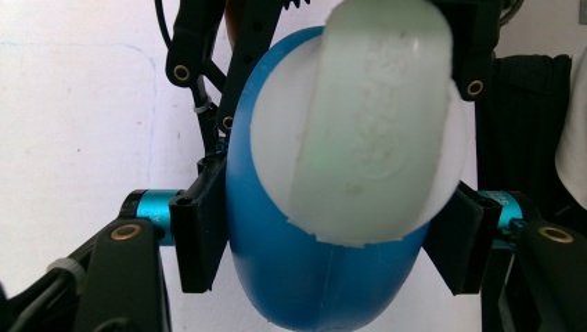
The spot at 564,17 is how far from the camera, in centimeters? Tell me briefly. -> In camera coordinates, the spot at 564,17 has a depth of 102.4 centimeters.
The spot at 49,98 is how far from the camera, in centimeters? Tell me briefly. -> In camera coordinates, the spot at 49,98 has a depth of 27.6 centimeters.
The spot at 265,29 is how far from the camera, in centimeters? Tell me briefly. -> In camera coordinates, the spot at 265,29 has a depth of 12.1 centimeters.
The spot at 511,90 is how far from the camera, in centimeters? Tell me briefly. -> In camera coordinates, the spot at 511,90 has a depth of 39.7 centimeters.
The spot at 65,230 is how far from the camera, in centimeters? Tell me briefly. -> In camera coordinates, the spot at 65,230 has a depth of 26.7 centimeters.
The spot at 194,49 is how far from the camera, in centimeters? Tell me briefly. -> In camera coordinates, the spot at 194,49 has a depth of 11.7 centimeters.
